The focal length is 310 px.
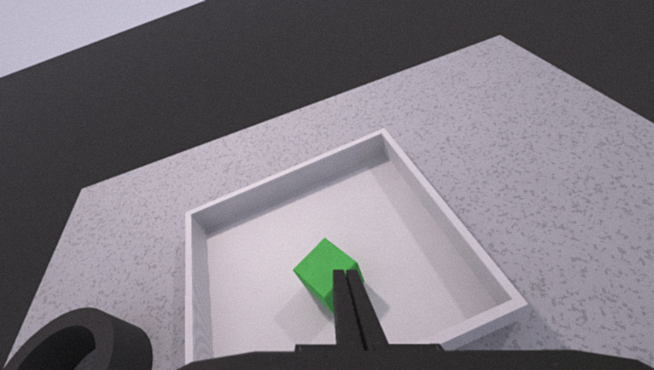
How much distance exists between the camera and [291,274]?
29.8cm

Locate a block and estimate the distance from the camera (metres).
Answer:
(322, 270), 0.249 metres

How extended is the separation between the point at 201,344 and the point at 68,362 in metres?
0.144

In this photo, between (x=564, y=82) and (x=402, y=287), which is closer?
(x=402, y=287)

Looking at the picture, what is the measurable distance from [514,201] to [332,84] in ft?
5.572

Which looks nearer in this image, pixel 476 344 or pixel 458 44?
pixel 476 344

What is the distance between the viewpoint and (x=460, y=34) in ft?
6.147

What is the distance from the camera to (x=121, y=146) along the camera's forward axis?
79.49 inches

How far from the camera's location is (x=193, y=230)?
13.05 inches

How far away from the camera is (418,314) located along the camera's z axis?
247mm

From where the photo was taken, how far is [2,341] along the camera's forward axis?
123.1 centimetres

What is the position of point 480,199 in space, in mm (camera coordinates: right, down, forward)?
(150, 14, 304)

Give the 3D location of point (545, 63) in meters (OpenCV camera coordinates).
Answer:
(0.289, -0.161, 0.410)

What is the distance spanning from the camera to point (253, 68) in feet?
7.493

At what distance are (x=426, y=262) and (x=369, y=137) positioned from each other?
150 millimetres

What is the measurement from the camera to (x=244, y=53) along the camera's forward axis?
2504mm

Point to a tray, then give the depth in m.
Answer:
[365, 222], 0.316 m

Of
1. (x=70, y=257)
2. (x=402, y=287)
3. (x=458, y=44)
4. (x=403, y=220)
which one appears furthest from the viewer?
(x=458, y=44)

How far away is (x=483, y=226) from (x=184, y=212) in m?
0.346
